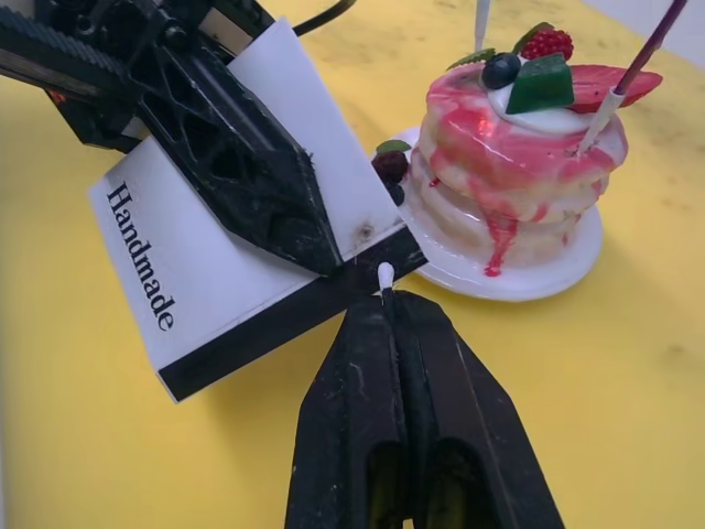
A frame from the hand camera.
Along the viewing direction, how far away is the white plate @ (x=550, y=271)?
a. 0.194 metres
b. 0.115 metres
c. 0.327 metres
a.
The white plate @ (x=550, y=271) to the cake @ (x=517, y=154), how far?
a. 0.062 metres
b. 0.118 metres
a.
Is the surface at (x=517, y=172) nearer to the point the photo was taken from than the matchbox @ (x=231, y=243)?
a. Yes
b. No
b.
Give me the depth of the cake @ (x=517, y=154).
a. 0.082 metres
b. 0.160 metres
b.
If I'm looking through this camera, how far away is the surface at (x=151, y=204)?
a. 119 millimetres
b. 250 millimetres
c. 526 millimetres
a.
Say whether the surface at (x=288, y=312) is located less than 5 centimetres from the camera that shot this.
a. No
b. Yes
a.
